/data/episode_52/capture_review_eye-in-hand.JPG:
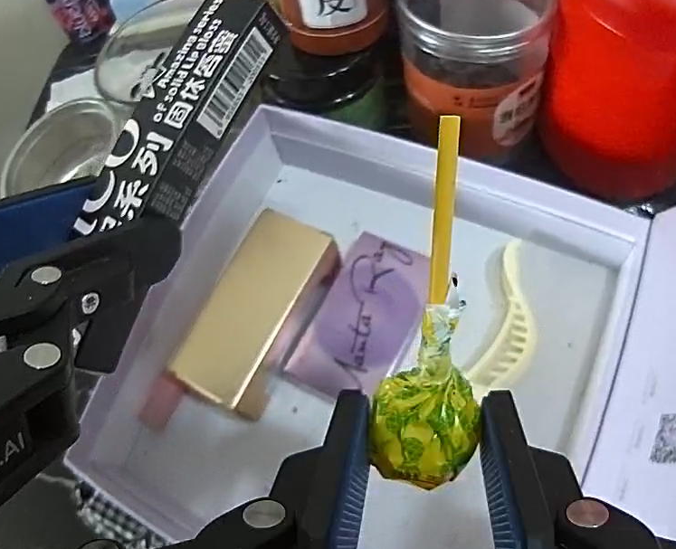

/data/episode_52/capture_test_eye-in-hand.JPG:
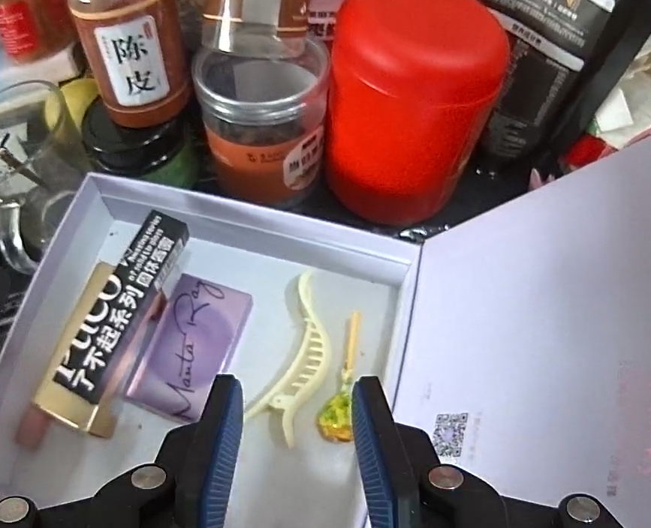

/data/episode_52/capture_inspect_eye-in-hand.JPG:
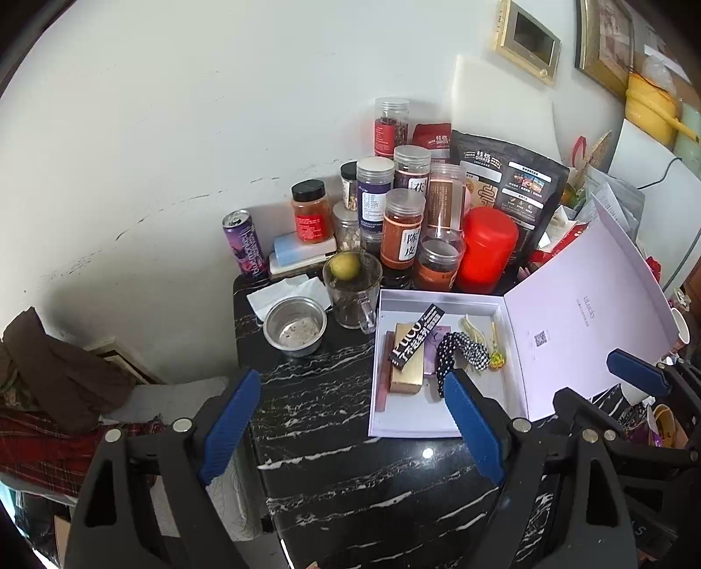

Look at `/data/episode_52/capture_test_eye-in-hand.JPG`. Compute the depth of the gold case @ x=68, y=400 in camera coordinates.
roughly 0.225 meters
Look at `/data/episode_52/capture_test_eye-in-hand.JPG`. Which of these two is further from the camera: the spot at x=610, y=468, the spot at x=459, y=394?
the spot at x=459, y=394
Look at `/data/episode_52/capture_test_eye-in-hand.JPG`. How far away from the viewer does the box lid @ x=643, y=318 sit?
roughly 0.127 meters
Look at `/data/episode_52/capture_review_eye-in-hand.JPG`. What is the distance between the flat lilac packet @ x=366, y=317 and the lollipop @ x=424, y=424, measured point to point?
roughly 0.178 meters
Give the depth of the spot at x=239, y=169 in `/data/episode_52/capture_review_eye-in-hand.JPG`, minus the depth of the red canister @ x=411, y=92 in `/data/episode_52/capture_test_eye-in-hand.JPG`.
0.086 meters
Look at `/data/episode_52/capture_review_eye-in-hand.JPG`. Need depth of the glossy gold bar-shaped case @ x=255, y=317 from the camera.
roughly 0.270 meters
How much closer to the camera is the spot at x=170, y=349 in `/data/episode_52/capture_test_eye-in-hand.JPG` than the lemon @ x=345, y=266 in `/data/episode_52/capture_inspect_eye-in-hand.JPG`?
0.213 meters
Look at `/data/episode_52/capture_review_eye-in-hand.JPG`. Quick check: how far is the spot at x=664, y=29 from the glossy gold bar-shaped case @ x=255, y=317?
roughly 0.230 meters
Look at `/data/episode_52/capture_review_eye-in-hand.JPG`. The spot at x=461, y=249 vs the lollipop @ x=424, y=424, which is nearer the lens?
the lollipop @ x=424, y=424
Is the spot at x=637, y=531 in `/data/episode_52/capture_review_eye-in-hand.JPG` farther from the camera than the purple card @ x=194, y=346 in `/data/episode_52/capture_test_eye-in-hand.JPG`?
nope
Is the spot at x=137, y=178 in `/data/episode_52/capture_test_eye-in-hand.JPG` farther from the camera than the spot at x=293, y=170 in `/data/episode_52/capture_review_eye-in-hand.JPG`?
nope
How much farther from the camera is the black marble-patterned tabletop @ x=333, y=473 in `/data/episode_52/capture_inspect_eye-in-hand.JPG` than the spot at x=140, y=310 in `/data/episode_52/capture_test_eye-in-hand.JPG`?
0.070 meters
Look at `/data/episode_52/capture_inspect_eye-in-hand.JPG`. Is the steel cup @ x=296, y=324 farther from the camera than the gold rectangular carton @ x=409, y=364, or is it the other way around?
the steel cup
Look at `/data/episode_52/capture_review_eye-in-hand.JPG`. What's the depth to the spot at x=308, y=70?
roughly 0.289 meters
